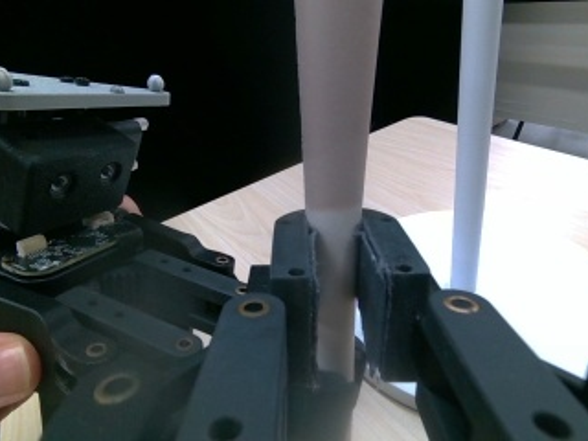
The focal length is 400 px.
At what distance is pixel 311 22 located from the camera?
0.072 metres

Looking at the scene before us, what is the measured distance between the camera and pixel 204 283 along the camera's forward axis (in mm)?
151

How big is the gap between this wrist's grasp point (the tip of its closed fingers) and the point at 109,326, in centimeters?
6.8

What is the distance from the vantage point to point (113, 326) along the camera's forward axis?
115 millimetres

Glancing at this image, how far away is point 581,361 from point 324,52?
26.1 centimetres

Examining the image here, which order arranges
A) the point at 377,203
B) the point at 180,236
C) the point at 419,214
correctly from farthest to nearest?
the point at 377,203
the point at 419,214
the point at 180,236

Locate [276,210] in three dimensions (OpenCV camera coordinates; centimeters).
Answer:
(-2.0, -1.2, 46.9)

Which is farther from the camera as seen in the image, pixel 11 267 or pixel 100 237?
pixel 100 237

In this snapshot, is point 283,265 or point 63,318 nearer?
point 283,265

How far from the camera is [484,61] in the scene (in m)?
0.209

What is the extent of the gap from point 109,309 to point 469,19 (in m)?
0.214

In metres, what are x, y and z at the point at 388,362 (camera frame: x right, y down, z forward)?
(0.019, 0.028, 0.078)

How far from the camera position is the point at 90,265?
14.1 centimetres

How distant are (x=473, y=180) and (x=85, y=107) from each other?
215 millimetres

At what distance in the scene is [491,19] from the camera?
19.9cm

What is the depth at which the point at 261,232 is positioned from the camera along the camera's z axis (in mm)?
438

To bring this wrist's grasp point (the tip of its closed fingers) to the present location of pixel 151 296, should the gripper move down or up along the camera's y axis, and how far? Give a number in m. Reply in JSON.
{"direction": "down", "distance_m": 0.023}

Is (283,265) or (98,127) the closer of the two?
(283,265)

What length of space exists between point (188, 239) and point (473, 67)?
173 millimetres

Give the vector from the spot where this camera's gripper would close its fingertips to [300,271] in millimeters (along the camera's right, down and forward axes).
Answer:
(-9, 3, -39)

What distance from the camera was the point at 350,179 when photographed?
0.281ft

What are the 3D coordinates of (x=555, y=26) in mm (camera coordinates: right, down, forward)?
(820, -607, 1233)

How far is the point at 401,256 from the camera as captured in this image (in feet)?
0.257

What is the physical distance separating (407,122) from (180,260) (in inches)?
21.17

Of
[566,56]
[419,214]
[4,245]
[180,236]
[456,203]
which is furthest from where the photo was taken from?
[566,56]

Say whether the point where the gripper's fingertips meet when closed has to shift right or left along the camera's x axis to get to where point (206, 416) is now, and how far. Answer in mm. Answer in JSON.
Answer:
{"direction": "left", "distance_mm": 19}

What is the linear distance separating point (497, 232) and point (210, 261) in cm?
28.2
